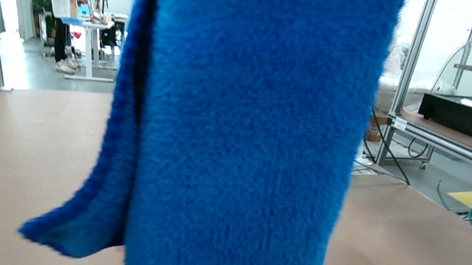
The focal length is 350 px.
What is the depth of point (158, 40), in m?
0.089
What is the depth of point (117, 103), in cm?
9.7
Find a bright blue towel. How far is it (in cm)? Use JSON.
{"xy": [252, 63], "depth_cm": 8.9}
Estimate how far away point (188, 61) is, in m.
0.088
